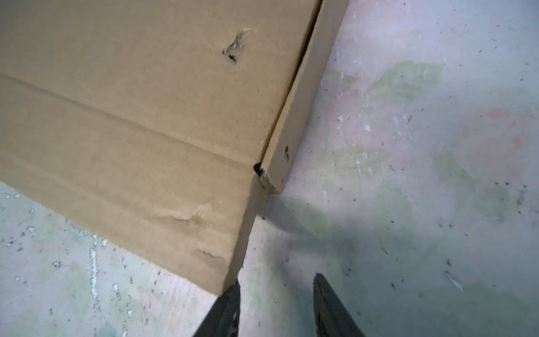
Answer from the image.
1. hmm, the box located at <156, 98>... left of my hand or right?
left
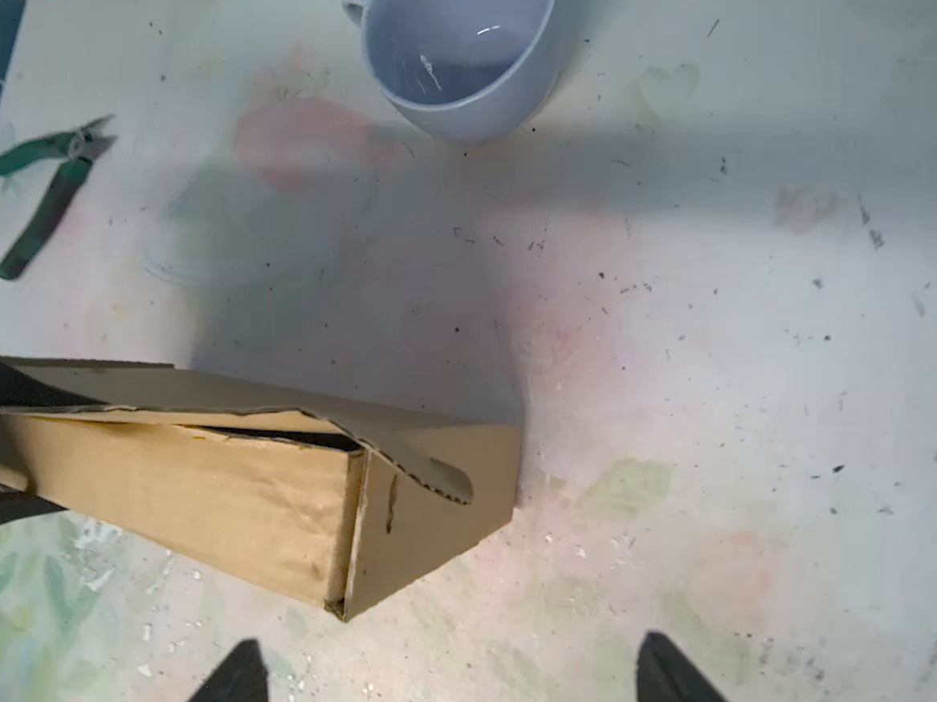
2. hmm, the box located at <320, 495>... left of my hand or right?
left
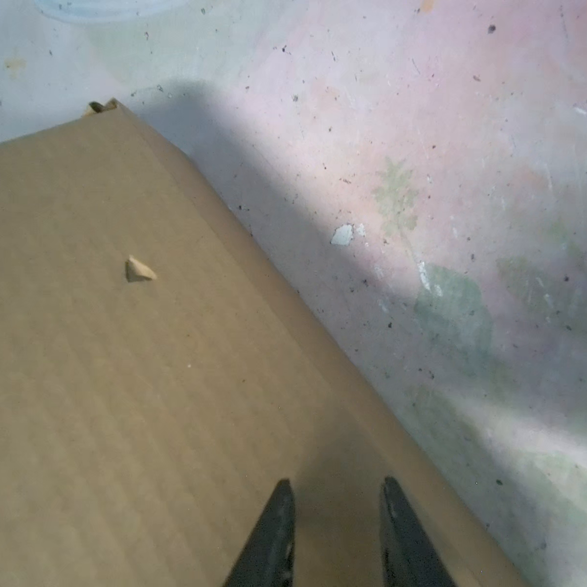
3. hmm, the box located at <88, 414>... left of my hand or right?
left
